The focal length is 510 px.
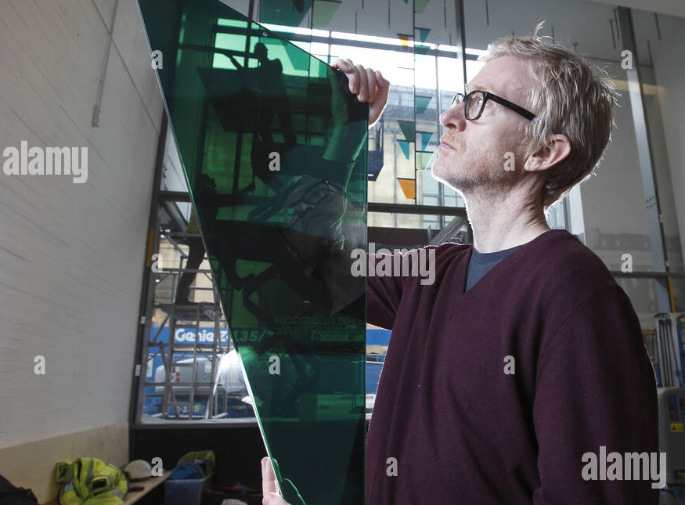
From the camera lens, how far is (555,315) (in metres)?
0.58

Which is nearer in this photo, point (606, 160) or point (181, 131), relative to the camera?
point (181, 131)

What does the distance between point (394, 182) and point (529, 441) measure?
16.8 ft

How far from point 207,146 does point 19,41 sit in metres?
2.82

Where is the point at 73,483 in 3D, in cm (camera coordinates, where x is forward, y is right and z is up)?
(339, -176, -153)

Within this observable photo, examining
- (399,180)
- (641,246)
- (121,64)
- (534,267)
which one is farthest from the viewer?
(641,246)

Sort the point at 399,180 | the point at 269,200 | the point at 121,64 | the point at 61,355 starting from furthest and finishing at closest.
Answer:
the point at 399,180, the point at 121,64, the point at 61,355, the point at 269,200

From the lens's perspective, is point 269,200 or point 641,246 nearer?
point 269,200

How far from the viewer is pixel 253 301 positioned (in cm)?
76

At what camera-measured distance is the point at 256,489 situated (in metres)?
4.76

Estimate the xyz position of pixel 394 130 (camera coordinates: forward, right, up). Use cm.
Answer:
(575, 59, 134)

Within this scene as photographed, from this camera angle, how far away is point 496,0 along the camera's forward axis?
707 cm

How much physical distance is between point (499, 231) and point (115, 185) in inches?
170

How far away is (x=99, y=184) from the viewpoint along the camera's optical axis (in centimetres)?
419

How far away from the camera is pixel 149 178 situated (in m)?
5.52

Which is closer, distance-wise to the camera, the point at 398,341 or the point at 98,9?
the point at 398,341

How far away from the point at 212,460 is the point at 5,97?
11.1 feet

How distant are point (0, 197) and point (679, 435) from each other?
514 cm

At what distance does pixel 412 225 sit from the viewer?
565cm

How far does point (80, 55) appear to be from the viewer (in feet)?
12.3

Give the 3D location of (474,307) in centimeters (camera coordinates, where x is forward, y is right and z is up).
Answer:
(71, 19, -8)

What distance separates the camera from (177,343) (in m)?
6.08

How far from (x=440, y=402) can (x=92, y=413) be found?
13.7 feet
